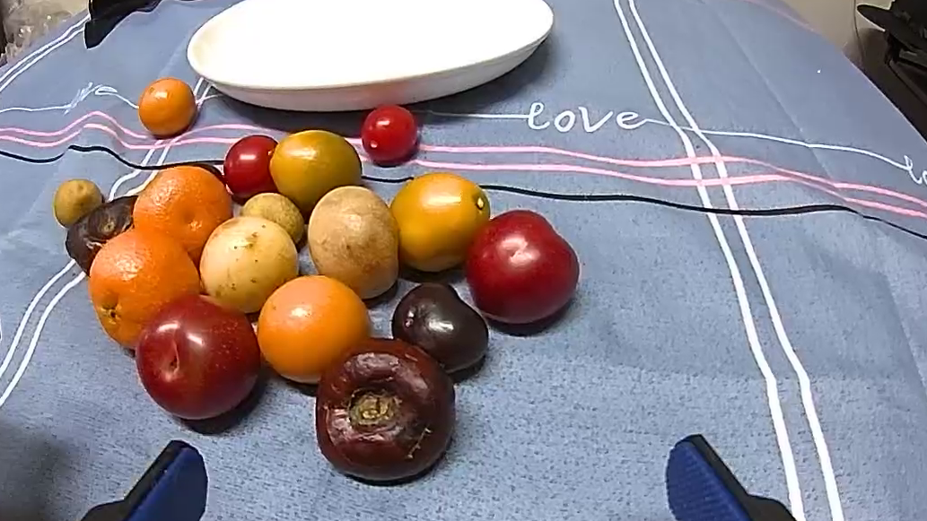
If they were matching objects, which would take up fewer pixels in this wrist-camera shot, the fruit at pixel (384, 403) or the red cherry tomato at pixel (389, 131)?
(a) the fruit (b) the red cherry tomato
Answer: (b) the red cherry tomato
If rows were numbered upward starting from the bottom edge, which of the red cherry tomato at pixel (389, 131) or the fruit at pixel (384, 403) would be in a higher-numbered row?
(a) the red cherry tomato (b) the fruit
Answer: (a) the red cherry tomato
